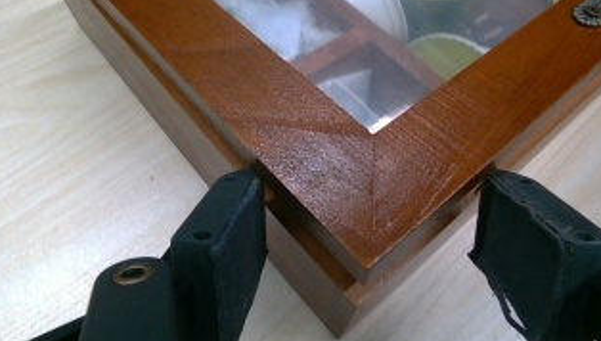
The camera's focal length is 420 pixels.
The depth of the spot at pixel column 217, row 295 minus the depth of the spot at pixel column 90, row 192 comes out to -0.10 metres.
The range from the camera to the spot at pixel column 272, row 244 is 0.12 metres.
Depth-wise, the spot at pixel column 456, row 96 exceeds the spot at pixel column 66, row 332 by 0.03 metres.
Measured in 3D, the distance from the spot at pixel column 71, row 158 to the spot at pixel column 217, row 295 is 0.13 metres.
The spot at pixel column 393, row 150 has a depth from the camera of 0.09 metres.
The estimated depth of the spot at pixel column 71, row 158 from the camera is 0.17 metres.
